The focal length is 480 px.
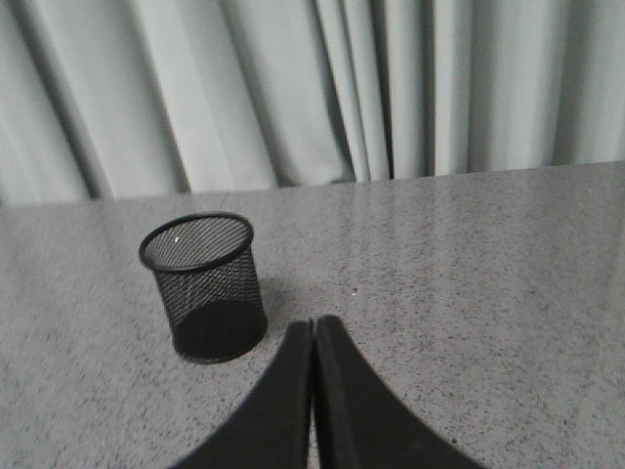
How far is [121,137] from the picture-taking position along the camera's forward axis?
679 millimetres

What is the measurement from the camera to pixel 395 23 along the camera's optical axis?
61.5 centimetres

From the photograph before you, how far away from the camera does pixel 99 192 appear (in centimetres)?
74.7

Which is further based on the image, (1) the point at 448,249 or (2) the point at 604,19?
(2) the point at 604,19

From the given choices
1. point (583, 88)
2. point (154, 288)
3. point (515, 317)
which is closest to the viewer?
point (515, 317)

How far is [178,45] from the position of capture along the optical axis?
612 mm

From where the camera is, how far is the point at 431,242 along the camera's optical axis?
1.707ft

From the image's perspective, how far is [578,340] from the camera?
374 mm

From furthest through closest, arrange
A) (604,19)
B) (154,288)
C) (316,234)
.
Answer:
(604,19), (316,234), (154,288)

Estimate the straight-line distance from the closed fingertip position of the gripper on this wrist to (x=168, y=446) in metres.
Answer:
0.262

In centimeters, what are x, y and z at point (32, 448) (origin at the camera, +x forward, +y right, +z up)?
(33.6, -19.8, -15.7)

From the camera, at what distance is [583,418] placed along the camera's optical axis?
0.313 m

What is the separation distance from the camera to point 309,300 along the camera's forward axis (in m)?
0.453

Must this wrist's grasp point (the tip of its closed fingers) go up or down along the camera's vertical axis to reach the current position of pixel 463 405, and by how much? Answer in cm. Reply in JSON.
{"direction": "down", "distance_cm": 9.3}

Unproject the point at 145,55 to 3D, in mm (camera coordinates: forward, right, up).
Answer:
(653, -231, 229)

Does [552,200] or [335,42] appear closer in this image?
[552,200]

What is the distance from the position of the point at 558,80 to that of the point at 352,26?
28.6cm

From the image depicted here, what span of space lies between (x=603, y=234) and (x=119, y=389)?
482mm

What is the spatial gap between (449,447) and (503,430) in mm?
288

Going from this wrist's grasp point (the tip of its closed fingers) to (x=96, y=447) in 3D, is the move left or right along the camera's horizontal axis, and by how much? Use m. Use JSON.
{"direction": "left", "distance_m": 0.152}

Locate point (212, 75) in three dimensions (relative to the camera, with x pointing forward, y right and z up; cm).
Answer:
(62.5, -13.5, 19.3)

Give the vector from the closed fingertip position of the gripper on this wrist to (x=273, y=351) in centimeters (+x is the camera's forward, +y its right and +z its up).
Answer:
(28.0, -3.6, -7.3)

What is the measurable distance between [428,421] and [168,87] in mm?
529

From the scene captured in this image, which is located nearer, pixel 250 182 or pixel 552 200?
pixel 552 200

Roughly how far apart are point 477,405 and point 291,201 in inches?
14.99

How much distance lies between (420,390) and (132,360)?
9.35 inches

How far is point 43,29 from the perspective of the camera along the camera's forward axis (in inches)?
24.65
